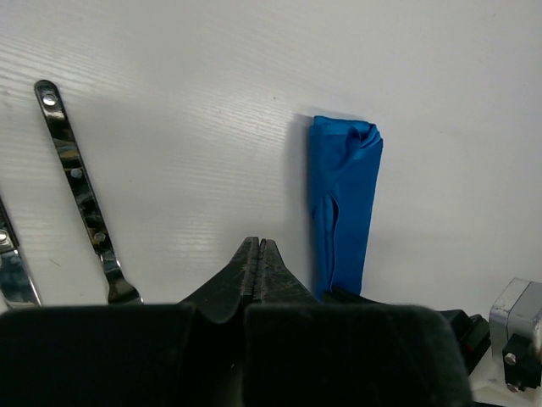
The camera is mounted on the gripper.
Please compare the surface at (63, 249) and the surface at (173, 336) and say which is nearer to the camera. Answer in a sentence. For the surface at (63, 249) versus the surface at (173, 336), closer to the camera is the surface at (173, 336).
How far is the surface at (51, 236) from the surface at (63, 249)? No need to be exact. Answer in a sentence. From the surface at (51, 236) to the surface at (63, 249) it is 0.01 meters.
Report the depth value at the surface at (478, 45). No need to be exact. Answer in a sentence. Looking through the camera, the surface at (478, 45) is about 0.38 meters away.
